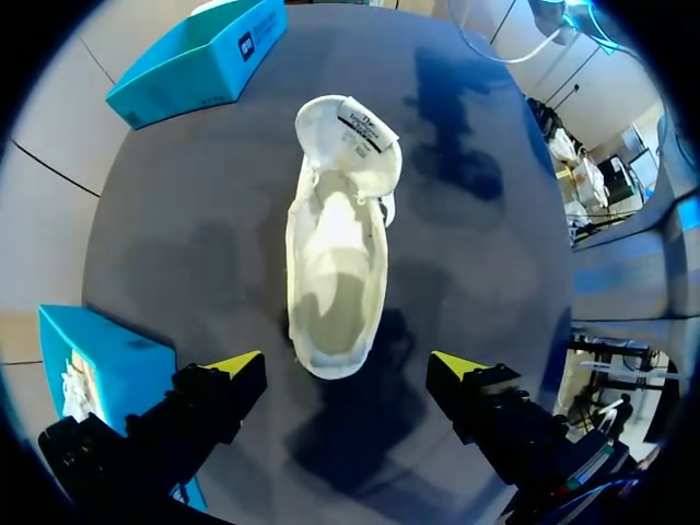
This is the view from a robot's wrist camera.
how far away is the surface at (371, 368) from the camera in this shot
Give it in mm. 247 millimeters.
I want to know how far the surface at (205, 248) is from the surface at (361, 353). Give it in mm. 236 millimeters.
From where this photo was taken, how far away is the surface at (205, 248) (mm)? 258 millimeters.
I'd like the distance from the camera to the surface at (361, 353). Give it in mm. 150 millimeters.
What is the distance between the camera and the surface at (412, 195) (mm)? 278 millimeters.
